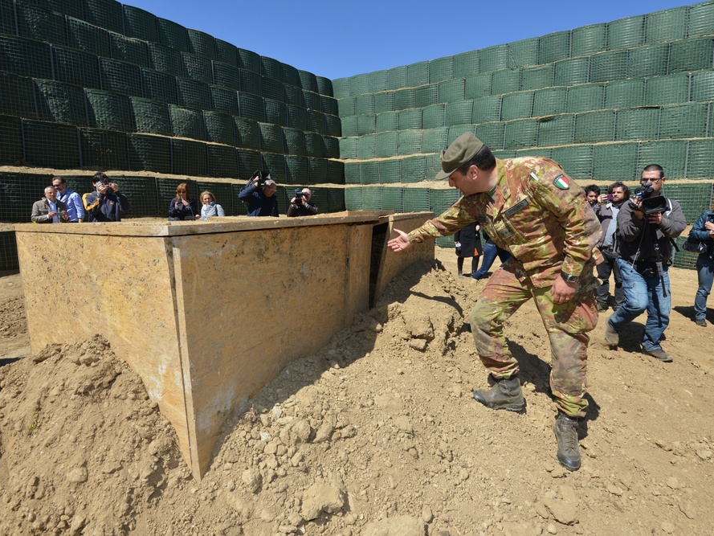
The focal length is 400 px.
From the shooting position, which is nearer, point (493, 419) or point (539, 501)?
point (539, 501)

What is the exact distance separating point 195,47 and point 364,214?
11.2m

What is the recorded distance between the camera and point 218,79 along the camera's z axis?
11.7 m

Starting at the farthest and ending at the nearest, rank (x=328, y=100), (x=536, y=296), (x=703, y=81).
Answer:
1. (x=328, y=100)
2. (x=703, y=81)
3. (x=536, y=296)

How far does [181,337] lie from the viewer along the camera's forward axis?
1798 millimetres

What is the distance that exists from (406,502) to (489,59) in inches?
552

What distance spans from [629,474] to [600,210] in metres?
3.66

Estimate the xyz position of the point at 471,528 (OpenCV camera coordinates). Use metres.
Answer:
(0.57, 1.31, 1.99)

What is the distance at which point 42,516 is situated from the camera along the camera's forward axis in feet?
5.56

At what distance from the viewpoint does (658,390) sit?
319cm

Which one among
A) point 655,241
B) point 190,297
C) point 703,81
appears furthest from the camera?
point 703,81

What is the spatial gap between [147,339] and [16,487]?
0.79 meters

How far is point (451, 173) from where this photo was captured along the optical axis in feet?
8.27

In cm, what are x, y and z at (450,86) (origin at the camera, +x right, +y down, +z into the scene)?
(317, -617, 1349)

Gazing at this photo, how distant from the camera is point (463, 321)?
3.31 meters

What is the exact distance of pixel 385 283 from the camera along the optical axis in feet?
11.2

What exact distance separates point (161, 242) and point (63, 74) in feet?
30.1

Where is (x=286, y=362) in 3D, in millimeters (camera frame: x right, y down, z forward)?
(-425, 567, 2426)

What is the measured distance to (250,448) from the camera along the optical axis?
6.54 ft

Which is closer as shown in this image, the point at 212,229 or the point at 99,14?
the point at 212,229

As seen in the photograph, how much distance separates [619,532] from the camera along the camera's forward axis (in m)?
1.99

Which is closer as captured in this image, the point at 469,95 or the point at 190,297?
the point at 190,297

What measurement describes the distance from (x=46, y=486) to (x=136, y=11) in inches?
468
